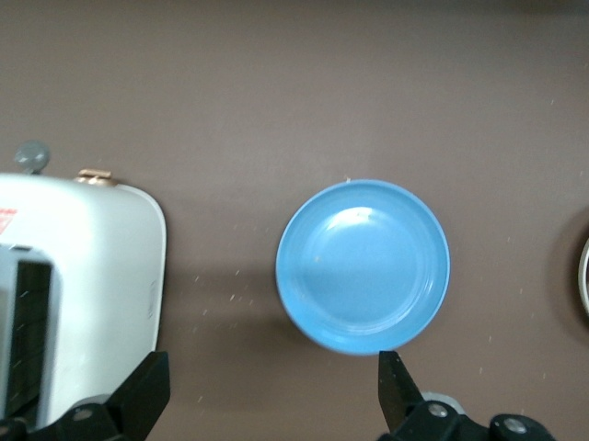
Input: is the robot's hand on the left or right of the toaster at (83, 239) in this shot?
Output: Right
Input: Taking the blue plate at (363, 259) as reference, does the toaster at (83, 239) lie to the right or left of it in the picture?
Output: Left
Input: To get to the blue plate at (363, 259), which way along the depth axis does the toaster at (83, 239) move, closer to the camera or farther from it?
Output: Farther
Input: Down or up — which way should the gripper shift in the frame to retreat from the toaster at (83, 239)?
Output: Down
